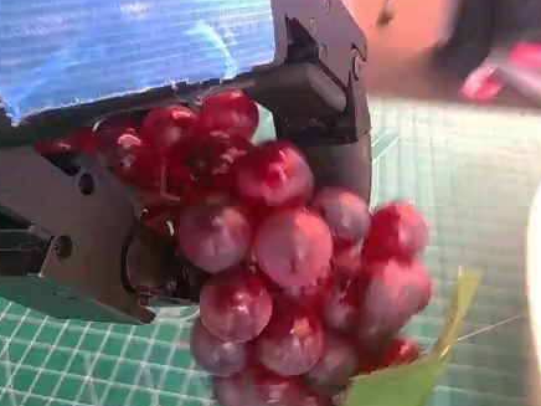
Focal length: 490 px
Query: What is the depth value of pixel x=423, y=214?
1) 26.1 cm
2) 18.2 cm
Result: 1) 26.1 cm
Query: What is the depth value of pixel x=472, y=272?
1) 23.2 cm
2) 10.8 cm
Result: 1) 23.2 cm
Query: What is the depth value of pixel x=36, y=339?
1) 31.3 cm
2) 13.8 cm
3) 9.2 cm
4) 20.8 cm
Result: 4) 20.8 cm
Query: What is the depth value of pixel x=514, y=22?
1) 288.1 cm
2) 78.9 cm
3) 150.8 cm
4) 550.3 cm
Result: 3) 150.8 cm
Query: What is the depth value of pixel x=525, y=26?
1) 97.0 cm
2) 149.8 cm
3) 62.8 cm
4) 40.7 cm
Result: 2) 149.8 cm
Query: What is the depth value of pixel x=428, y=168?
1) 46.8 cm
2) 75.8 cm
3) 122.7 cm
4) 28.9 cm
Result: 4) 28.9 cm
